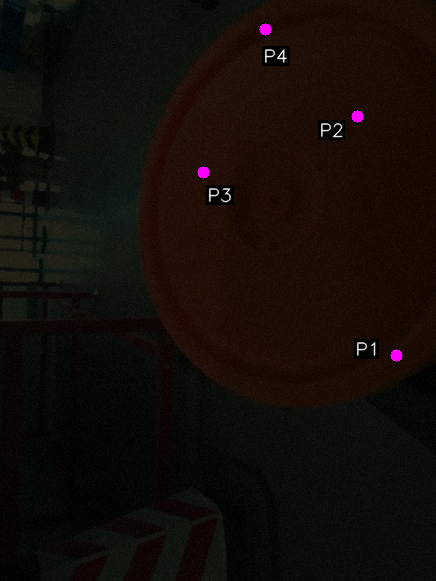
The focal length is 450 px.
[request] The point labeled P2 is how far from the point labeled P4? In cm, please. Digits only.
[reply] 1.8
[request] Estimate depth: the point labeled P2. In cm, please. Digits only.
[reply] 5.9
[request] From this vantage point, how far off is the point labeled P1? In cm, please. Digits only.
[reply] 5.9
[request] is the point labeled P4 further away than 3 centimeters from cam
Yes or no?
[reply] yes
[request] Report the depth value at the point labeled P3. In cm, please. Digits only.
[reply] 6.3
